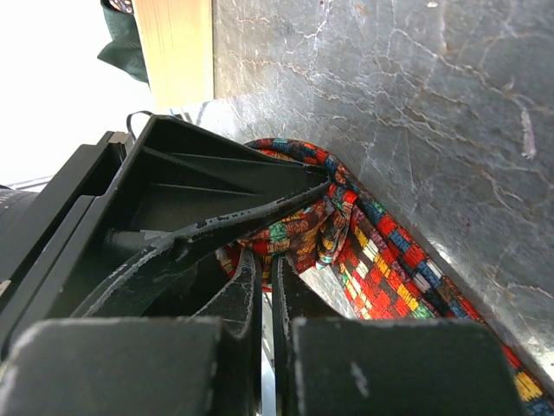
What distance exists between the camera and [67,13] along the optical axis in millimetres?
564

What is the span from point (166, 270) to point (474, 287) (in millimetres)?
93

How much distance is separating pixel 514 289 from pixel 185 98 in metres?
0.285

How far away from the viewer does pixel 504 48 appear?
73 mm

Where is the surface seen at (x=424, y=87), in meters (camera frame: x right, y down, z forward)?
(0.042, -0.034, 0.095)

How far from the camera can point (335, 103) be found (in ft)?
0.454

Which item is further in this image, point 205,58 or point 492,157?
point 205,58

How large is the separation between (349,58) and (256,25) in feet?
0.283

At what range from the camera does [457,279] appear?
0.344 ft

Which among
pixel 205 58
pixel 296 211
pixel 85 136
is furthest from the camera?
pixel 85 136

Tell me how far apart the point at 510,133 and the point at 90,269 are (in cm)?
11.1

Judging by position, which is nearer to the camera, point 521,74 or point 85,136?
point 521,74

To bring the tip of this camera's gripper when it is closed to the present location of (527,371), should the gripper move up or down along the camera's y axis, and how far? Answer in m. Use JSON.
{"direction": "down", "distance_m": 0.023}

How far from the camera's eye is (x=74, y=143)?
75.3 cm

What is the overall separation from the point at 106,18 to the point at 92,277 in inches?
9.62

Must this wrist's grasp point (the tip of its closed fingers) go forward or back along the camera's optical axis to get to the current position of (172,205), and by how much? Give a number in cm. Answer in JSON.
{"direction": "back", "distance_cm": 2.2}

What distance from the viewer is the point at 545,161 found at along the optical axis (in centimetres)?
7.2

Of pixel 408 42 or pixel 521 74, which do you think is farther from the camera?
pixel 408 42

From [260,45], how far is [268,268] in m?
0.126

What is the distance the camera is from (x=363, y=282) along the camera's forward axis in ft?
0.485

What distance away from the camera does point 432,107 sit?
0.095m

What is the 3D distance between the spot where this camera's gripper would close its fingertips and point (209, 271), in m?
0.031

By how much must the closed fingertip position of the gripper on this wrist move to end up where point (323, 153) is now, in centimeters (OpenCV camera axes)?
(2.3, -4.5, 0.3)

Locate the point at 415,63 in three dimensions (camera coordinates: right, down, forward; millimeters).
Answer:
(40, -41, 96)

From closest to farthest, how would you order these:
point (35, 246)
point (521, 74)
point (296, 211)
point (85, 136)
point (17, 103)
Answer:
point (521, 74) < point (35, 246) < point (296, 211) < point (17, 103) < point (85, 136)

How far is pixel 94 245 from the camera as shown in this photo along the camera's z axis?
0.308 ft

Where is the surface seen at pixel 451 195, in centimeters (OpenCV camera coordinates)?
(5.1, -0.4, 9.8)
